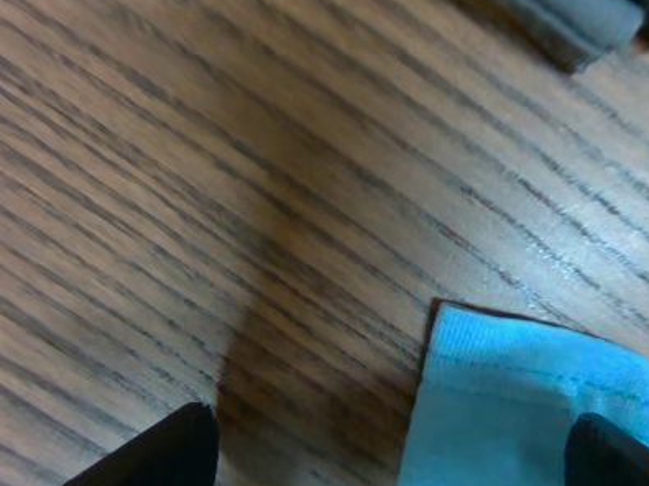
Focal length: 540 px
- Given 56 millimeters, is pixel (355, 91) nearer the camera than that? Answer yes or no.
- no
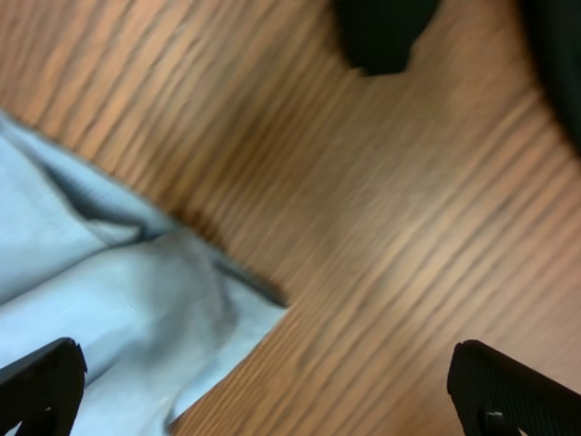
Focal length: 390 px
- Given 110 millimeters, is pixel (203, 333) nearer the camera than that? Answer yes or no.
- no
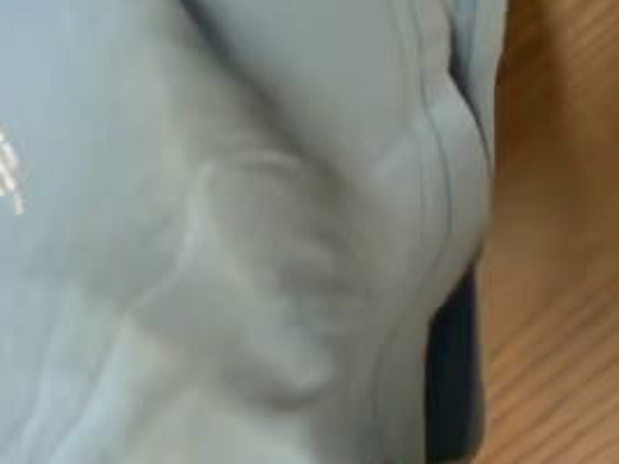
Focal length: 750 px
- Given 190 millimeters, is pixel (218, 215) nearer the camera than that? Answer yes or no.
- no
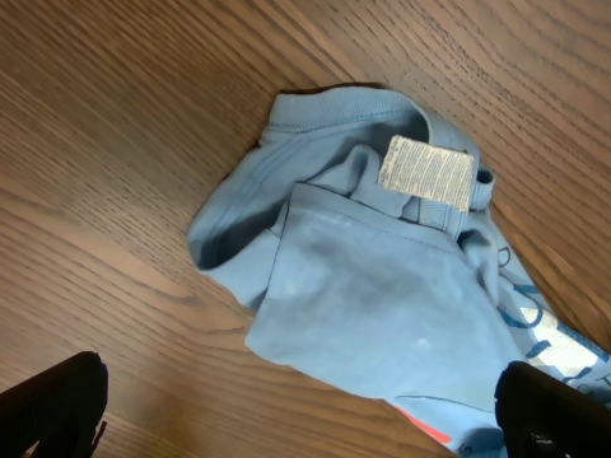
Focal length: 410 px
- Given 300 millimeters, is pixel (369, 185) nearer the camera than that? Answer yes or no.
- yes
